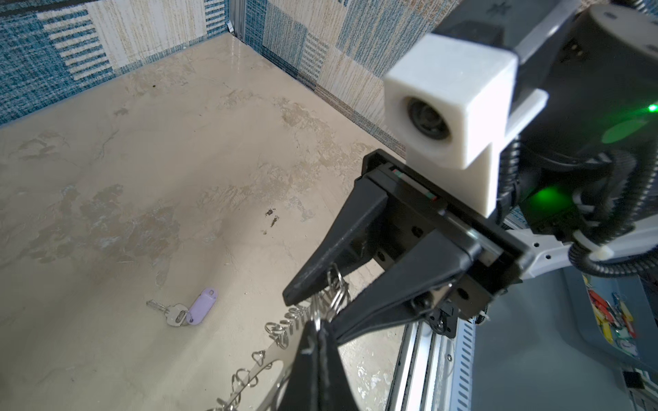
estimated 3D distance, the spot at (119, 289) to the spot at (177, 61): 47.1 centimetres
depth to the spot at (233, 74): 56.8 centimetres
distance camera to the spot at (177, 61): 52.9 centimetres
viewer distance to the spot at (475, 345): 43.1 centimetres
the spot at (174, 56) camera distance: 53.3 centimetres
